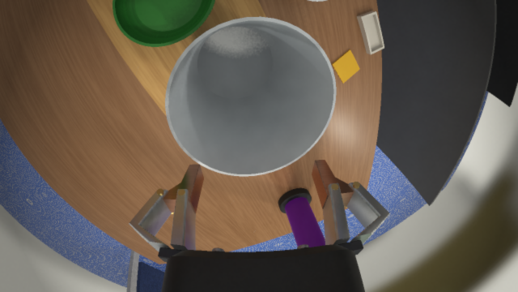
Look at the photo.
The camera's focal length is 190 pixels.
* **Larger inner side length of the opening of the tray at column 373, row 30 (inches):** 2.6
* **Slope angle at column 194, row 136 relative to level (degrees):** 89
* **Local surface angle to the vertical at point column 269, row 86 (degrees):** 2
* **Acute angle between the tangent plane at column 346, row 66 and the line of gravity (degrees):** 90
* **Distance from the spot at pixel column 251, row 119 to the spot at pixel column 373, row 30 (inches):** 11.0
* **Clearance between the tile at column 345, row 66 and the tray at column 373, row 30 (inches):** 1.2
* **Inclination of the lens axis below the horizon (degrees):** 52
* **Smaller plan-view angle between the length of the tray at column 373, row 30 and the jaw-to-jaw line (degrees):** 63
